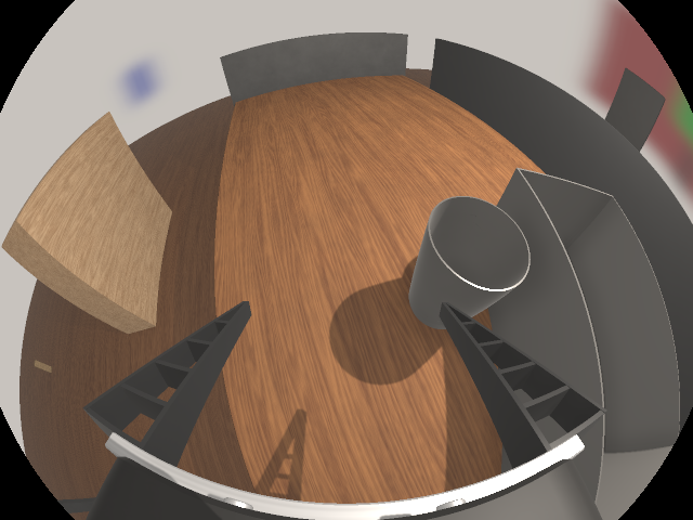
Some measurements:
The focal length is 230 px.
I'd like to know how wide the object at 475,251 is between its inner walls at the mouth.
roughly 0.091m
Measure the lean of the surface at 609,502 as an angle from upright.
roughly 0 degrees
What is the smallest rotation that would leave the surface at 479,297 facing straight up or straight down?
roughly 88 degrees
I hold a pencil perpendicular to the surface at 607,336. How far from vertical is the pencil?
roughly 90 degrees
